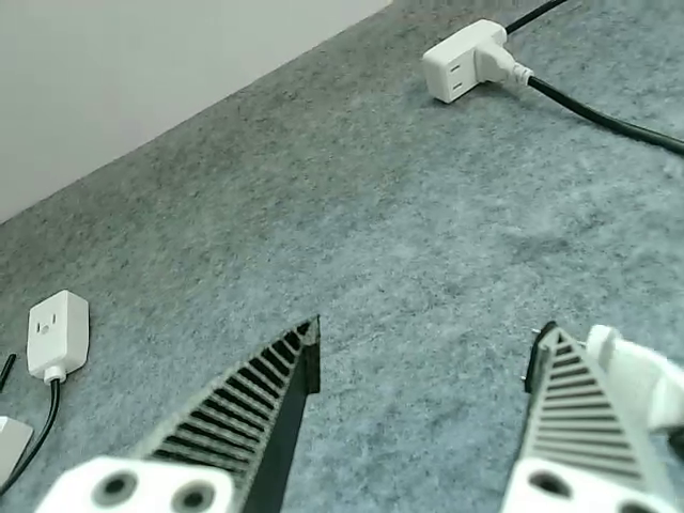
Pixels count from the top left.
<question>Check whether the distance from the camera to point (630,222) exceeds 200 millimeters. (Y/N)</question>
<answer>Y</answer>
<question>delta depth point (350,207) vs point (577,185)?</question>
<answer>61 millimeters</answer>
<question>Tell me the distance from the viewpoint to point (479,284).</question>
<answer>282 millimeters</answer>
<question>ok so point (353,241) and point (46,125), which one is further away from the camera in this shot</question>
<answer>Point (46,125)</answer>
